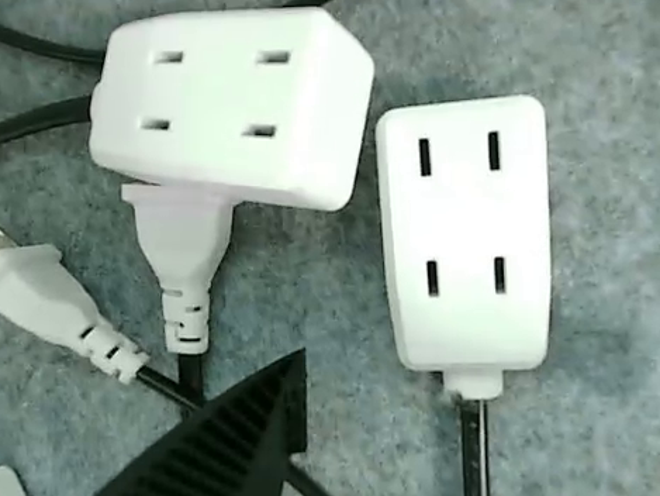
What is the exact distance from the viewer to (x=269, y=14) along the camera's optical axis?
11.5cm

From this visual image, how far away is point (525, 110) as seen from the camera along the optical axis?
0.363ft

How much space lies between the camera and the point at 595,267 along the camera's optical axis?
0.12 meters

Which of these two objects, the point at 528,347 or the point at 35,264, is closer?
the point at 528,347

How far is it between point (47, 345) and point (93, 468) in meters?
0.03

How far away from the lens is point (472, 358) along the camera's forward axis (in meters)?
0.12

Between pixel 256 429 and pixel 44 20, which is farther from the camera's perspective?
pixel 44 20

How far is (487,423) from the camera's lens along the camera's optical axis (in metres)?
0.13

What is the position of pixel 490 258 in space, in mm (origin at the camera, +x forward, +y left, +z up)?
(114, -29, -2)

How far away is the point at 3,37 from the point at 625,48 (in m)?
0.13

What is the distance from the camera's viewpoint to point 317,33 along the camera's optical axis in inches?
4.35

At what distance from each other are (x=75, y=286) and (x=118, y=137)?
42 mm

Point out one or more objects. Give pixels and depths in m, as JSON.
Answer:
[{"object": "loose plug", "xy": [23, 289], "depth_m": 0.141}]

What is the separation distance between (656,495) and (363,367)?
0.197 feet

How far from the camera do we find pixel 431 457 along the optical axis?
12.8cm

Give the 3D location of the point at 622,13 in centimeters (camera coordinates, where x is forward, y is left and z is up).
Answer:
(11.8, -5.3, 4.2)

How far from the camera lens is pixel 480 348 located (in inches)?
4.61
